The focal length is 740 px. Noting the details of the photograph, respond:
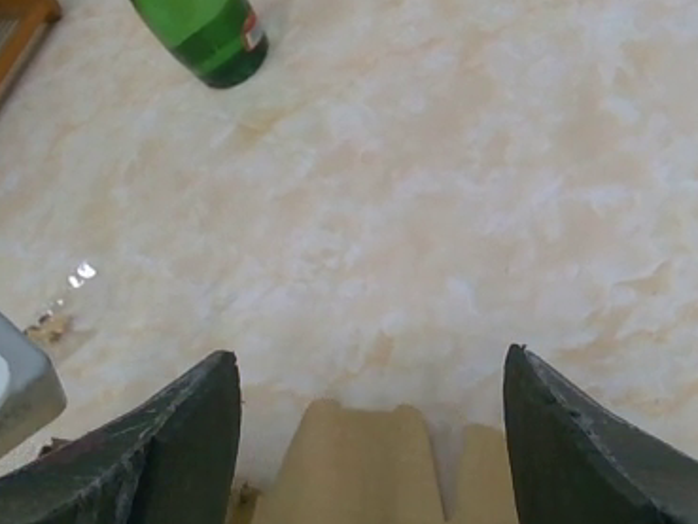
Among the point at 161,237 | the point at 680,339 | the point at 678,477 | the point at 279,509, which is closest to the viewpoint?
the point at 678,477

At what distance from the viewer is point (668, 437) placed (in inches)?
12.27

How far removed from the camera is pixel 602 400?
0.33 metres

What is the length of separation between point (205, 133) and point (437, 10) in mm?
187

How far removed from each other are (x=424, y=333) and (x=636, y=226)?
4.76 inches

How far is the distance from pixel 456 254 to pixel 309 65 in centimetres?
20.7

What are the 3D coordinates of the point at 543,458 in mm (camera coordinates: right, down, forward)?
(30, 30, 111)

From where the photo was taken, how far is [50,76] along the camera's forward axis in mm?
679

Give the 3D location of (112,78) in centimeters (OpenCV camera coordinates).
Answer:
(-19.8, -15.4, 63.4)

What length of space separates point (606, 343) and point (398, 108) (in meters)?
0.21

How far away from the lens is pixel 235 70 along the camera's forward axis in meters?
0.54

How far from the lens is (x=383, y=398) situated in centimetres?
38.0

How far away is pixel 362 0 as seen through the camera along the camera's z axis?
21.43 inches

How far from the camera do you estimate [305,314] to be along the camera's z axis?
427 mm

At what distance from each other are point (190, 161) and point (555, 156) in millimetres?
262

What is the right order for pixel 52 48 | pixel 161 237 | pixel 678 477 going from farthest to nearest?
pixel 52 48 > pixel 161 237 > pixel 678 477

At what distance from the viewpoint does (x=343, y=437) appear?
14.93 inches

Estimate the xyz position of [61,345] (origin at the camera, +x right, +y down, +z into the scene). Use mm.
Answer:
(-190, 55, 501)

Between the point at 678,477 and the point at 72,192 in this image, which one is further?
the point at 72,192

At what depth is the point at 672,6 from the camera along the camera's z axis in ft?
1.39

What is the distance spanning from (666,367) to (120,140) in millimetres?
435

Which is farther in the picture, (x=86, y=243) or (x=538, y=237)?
(x=86, y=243)

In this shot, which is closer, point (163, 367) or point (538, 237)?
point (538, 237)
